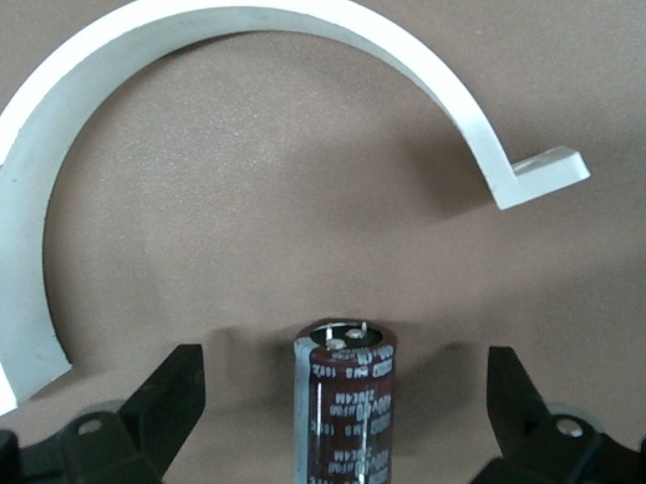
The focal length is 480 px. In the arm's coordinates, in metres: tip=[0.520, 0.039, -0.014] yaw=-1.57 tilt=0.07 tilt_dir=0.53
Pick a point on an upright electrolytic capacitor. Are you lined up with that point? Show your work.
Upright electrolytic capacitor: at (347, 409)
Spot straight below the gripper: (345, 372)
Offset right in the image ≈ 0.004 m
Offset up in the image ≈ 0.004 m
Image right, in the arm's axes = (cos(yaw), sin(yaw)) = (cos(-1.57), sin(-1.57)) = (0.001, -1.000)
Image up, in the arm's axes = (-sin(yaw), cos(yaw)) = (1.000, 0.001)
Move = offset right * image right + offset up * image up = 0.004 * (0.001, -1.000) + 0.004 * (1.000, 0.001) = (0.004, -0.004) m
New position = tip + move = (0.520, 0.039) + (0.004, -0.004) = (0.524, 0.035) m
Distance to move = sqrt(0.004^2 + (-0.004)^2) = 0.006 m
Lined up (within 0.02 m)? 0.006 < 0.02, so yes
